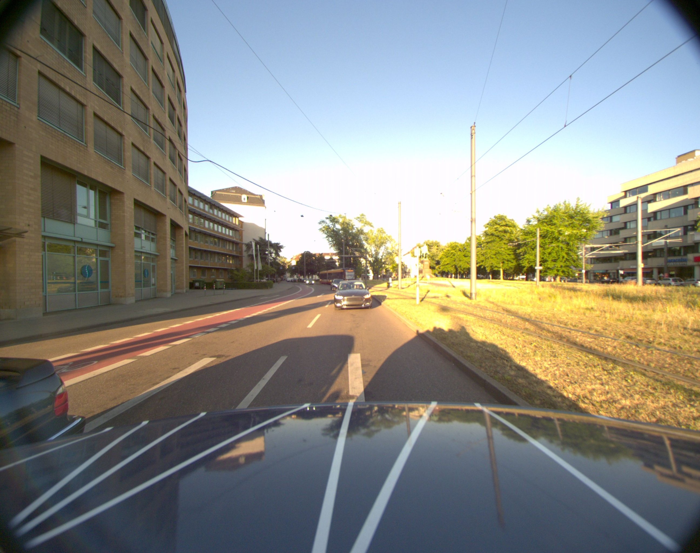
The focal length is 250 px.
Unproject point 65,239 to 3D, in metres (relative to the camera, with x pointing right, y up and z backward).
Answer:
(-13.64, 1.90, -11.73)

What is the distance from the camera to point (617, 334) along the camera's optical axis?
6.77 meters

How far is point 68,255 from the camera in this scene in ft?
47.9

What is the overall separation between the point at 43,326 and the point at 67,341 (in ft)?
10.3

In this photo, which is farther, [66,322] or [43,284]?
[43,284]

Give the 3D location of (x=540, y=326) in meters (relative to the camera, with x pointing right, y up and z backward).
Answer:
(6.26, -1.58, -8.15)

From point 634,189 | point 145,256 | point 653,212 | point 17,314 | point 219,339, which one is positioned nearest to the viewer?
point 219,339

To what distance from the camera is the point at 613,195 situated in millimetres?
70709

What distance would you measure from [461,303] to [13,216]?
21.0m

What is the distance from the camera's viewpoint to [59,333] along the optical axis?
814 centimetres

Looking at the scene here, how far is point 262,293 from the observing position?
2959 centimetres

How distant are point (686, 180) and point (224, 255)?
92.4m

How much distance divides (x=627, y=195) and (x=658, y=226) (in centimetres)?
1581

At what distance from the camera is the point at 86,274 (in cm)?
1310

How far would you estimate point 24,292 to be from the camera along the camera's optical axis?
9725 mm

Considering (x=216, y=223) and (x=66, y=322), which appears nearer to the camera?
(x=66, y=322)

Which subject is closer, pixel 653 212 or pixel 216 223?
pixel 216 223

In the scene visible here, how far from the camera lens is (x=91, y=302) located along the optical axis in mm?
13381

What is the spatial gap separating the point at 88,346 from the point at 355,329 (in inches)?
298

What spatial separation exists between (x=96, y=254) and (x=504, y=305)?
2318 centimetres

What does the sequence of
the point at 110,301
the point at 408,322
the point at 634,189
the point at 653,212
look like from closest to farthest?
the point at 408,322 → the point at 110,301 → the point at 653,212 → the point at 634,189

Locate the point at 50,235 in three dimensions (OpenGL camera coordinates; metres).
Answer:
(-13.88, 2.04, -11.34)

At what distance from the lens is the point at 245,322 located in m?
9.94
